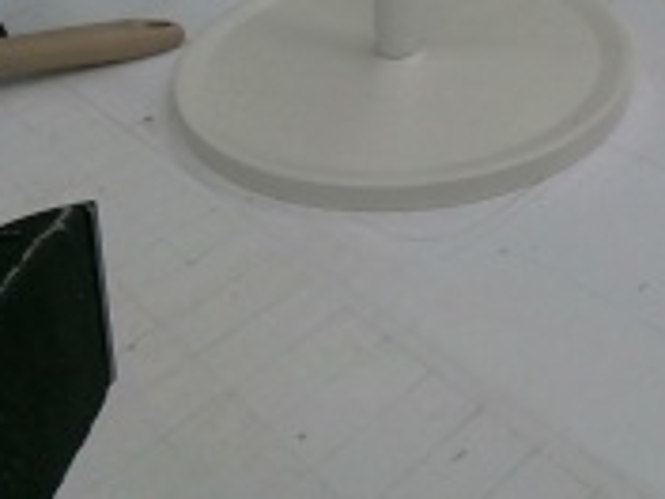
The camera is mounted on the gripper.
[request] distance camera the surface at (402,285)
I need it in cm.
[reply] approximately 27.6 centimetres
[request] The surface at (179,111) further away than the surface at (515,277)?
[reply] yes
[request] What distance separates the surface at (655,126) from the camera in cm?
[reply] approximately 32.9 centimetres
